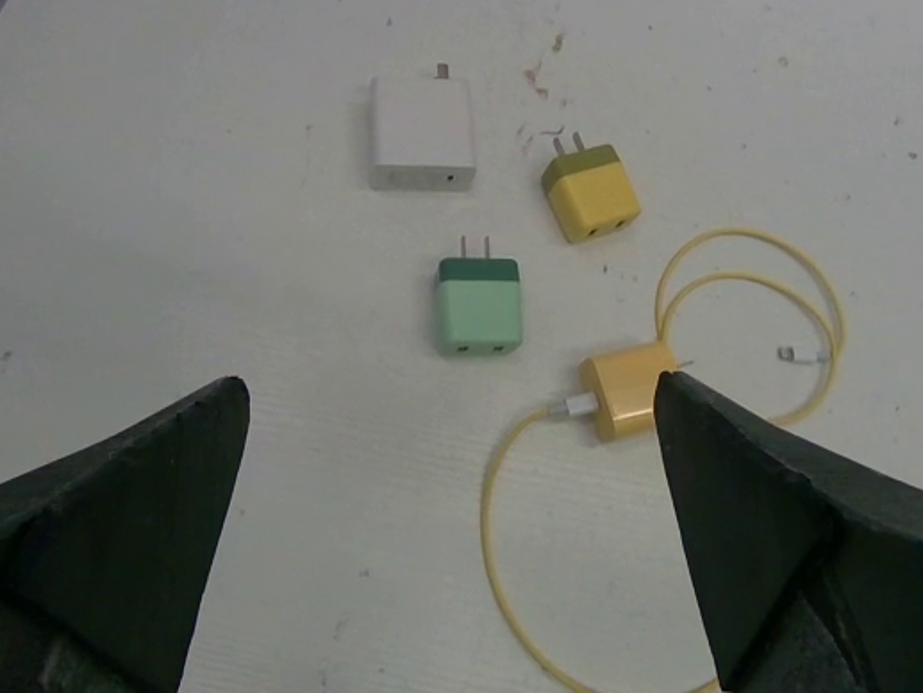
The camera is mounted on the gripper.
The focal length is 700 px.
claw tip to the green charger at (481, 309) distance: 19.3 centimeters
